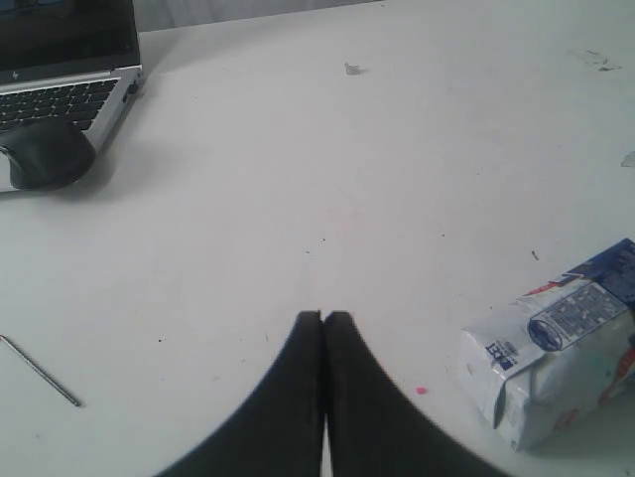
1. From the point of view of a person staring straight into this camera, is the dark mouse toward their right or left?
right
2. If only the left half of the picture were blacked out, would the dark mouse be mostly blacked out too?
yes
